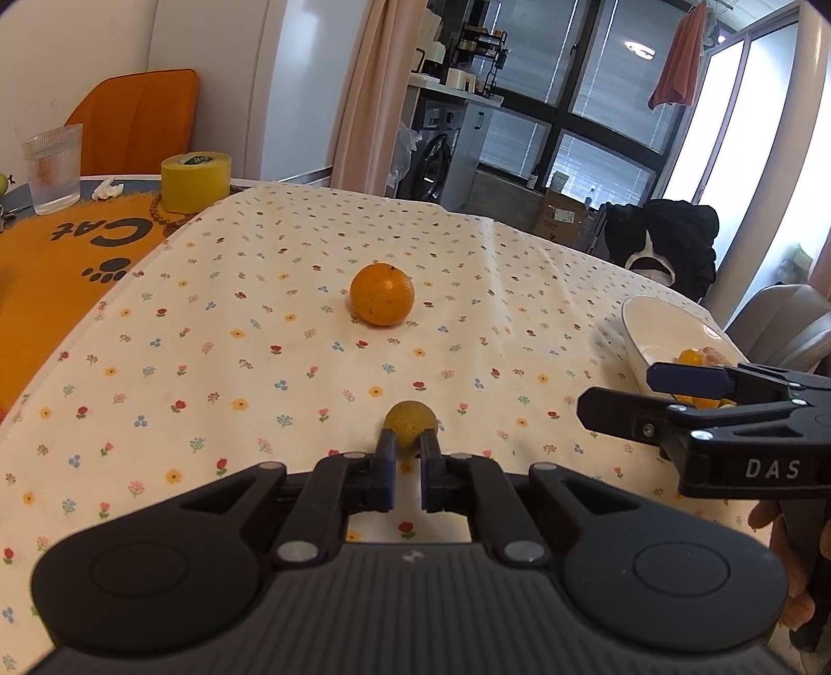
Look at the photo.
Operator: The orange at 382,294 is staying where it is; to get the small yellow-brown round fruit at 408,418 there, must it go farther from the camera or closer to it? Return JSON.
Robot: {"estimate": "farther"}
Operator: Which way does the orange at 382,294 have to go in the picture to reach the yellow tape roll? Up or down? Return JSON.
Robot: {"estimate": "up"}
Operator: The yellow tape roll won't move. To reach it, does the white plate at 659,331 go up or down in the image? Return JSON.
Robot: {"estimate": "up"}
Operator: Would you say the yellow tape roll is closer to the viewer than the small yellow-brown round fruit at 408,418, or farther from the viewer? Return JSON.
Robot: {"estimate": "farther"}
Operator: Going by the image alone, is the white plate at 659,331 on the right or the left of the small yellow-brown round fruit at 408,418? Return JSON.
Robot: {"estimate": "right"}
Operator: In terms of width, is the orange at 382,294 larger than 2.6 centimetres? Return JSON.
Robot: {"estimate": true}
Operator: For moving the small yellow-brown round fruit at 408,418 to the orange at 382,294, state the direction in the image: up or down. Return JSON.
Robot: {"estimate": "up"}
